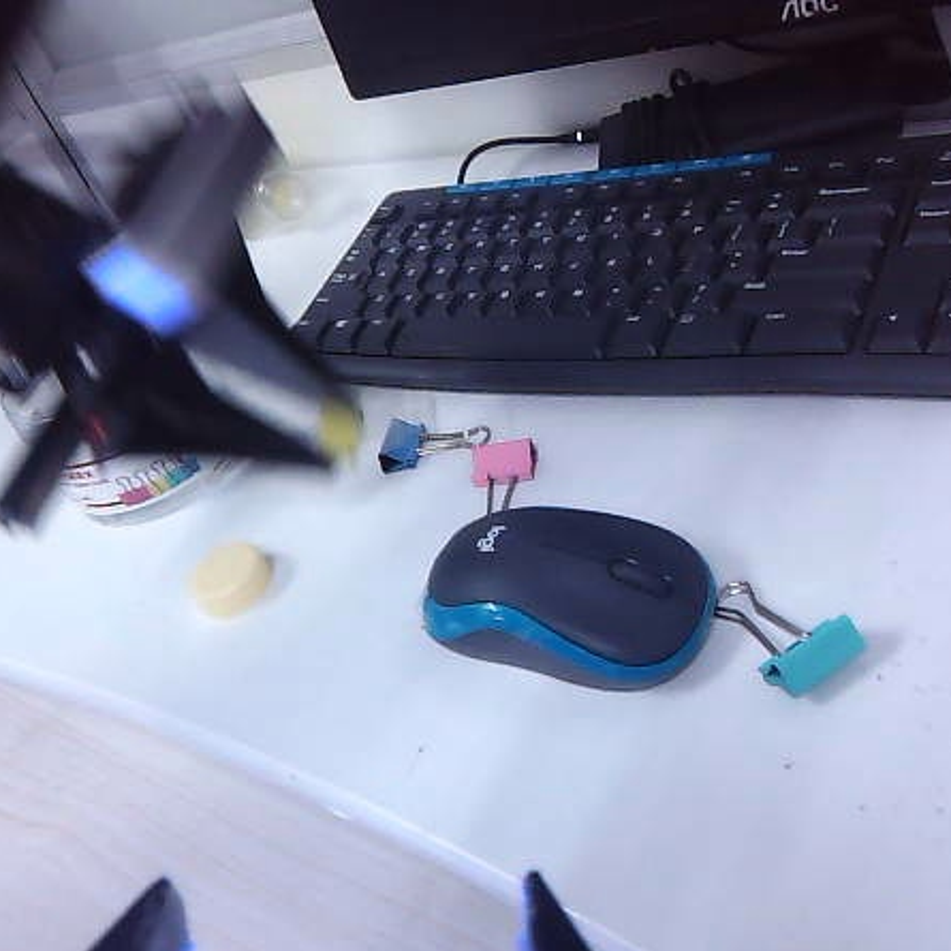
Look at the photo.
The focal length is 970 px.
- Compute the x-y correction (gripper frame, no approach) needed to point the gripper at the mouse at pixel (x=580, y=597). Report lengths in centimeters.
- To line the gripper up with the mouse at pixel (x=580, y=597) in its own frame, it should move 4.6 centimeters to the right and 9.6 centimeters down.
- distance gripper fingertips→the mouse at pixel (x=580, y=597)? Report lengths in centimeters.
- About 20.7 centimeters.
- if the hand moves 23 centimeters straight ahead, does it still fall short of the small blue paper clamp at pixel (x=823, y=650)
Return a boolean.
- False
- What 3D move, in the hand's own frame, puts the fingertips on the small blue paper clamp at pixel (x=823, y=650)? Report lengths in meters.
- It's 0.111 meters to the right, 0.095 meters down and 0.152 meters forward.
